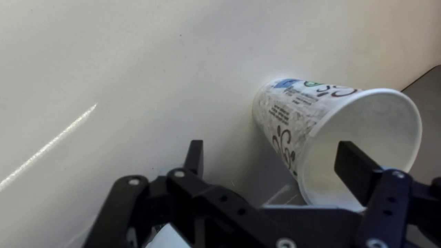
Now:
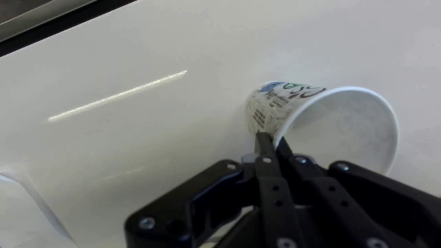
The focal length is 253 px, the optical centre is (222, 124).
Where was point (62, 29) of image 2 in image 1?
out of view
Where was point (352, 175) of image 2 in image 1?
on the gripper
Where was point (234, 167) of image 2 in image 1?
on the gripper
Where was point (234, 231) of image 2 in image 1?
on the gripper
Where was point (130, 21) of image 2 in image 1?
out of view
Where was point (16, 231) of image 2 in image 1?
out of view
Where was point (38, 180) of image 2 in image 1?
out of view
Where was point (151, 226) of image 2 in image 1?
on the gripper
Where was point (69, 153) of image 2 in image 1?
out of view
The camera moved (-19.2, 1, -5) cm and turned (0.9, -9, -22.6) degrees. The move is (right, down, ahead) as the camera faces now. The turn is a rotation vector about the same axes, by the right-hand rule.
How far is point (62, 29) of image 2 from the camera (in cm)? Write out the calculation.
Same point in image 1: out of view, so can't triangulate
Estimated depth ≈ 27.7 cm
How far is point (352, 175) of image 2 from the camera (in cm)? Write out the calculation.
Same point in image 1: it moves with the camera, so can't triangulate
Estimated depth ≈ 11.3 cm
